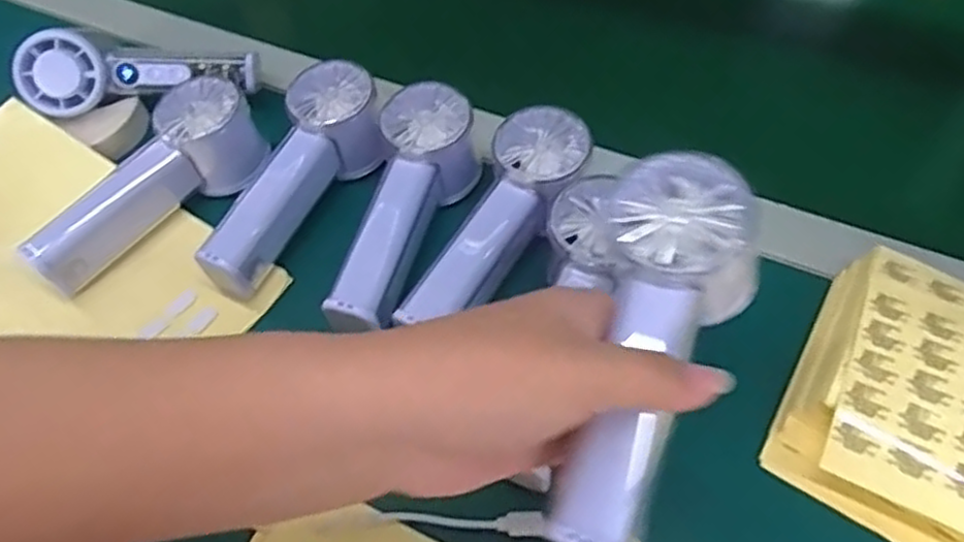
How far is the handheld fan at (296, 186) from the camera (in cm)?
43.9
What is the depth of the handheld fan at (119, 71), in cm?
50.7
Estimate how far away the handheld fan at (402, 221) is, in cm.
42.6
